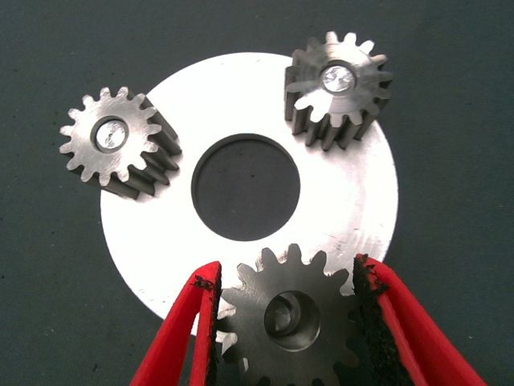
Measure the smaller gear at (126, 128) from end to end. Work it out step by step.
Real size ≈ 4.1 cm
Edges: (102, 188), (141, 94)
Size in the image = √((141 - 102)² + (188 - 94)²) = 102 px
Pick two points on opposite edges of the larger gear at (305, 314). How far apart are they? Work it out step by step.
Real size ≈ 3.4 cm
Edges: (232, 314), (348, 314)
Size in the image = 348 - 232 = 116 px
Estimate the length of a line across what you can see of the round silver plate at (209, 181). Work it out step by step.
Real size ≈ 13.6 cm
Edges: (101, 208), (386, 139)
Size in the image = √((386 - 101)² + (208 - 139)²) = 293 px
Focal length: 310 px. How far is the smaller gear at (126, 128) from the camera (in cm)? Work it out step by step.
Depth = focal length · real size / size in the image = 310 · 4.1 / 102 = 12.5 cm
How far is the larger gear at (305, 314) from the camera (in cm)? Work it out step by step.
Depth = focal length · real size / size in the image = 310 · 3.4 / 116 = 9.1 cm
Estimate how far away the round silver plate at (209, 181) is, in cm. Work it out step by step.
Depth = focal length · real size / size in the image = 310 · 13.6 / 293 = 14.4 cm
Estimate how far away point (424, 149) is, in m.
0.15
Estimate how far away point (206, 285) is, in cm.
8.3
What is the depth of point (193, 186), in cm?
14.5
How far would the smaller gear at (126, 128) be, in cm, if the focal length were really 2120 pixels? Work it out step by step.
Depth = focal length · real size / size in the image = 2120 · 4.1 / 102 = 85.2 cm
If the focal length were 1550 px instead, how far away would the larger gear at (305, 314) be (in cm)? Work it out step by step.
Depth = focal length · real size / size in the image = 1550 · 3.4 / 116 = 45.4 cm
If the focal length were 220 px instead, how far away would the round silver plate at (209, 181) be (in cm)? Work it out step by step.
Depth = focal length · real size / size in the image = 220 · 13.6 / 293 = 10.2 cm
